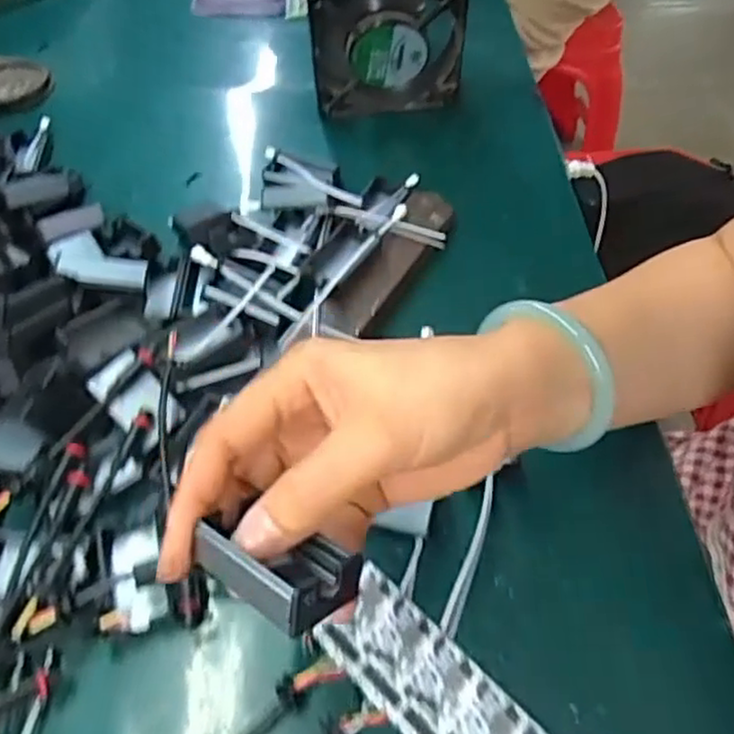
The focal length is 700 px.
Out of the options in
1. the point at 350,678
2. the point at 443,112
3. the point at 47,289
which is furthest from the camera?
the point at 443,112

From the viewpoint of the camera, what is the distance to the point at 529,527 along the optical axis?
0.369 metres

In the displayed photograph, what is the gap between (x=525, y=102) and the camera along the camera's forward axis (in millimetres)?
587

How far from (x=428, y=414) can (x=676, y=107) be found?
1823mm

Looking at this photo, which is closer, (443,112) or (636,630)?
(636,630)

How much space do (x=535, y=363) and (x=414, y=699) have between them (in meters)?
0.159

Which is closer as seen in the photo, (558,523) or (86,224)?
(558,523)

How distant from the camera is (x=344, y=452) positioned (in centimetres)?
24.7

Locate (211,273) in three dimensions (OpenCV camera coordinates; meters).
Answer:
(-0.097, -0.062, 0.439)

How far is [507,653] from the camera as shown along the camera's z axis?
0.344 metres

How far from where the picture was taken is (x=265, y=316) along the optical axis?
0.428 m

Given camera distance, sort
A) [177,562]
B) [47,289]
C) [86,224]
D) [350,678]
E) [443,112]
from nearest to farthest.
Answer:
[177,562], [350,678], [47,289], [86,224], [443,112]

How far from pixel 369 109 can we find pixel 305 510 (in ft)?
1.347

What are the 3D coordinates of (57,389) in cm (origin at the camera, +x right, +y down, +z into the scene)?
(-16.4, 0.7, 38.9)

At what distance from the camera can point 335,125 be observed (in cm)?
55.8

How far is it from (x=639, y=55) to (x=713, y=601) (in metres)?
1.678

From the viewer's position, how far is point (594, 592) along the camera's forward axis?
1.169ft

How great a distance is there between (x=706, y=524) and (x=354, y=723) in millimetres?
232

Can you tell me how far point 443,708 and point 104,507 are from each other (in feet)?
0.621

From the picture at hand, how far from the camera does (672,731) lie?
0.324 m

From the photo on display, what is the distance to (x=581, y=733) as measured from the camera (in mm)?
326

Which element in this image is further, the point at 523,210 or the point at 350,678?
the point at 523,210

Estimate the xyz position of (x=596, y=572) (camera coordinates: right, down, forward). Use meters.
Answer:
(0.112, 0.095, 0.360)
